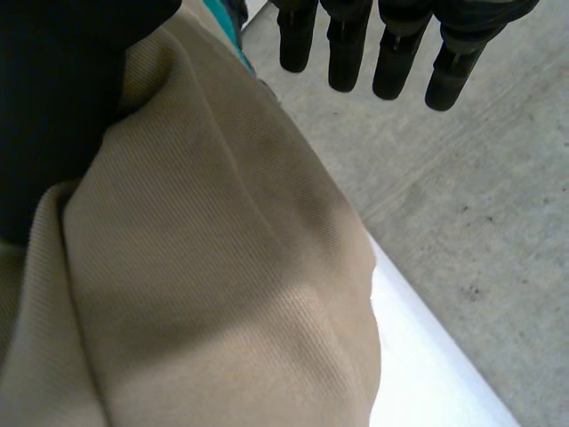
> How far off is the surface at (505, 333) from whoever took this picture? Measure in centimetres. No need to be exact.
Approx. 53 cm.
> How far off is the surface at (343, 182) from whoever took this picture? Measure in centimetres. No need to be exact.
Approx. 69 cm.
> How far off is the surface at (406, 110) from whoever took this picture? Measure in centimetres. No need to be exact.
Approx. 65 cm.
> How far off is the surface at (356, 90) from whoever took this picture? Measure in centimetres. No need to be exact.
Approx. 71 cm.
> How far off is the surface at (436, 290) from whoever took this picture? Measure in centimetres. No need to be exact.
Approx. 58 cm.
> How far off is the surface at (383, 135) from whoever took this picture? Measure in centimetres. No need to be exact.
Approx. 67 cm.
